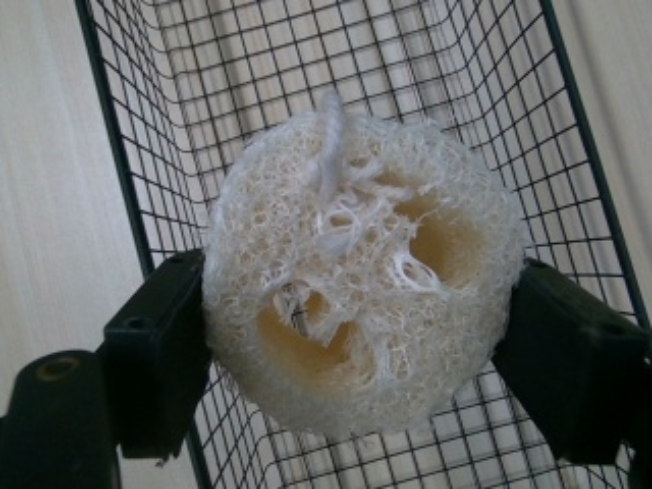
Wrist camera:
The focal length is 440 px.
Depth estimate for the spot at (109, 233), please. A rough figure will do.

About 218 millimeters.

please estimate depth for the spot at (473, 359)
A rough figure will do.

Estimated at 75 millimeters.

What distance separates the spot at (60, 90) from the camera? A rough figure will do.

I'd estimate 221 millimeters.

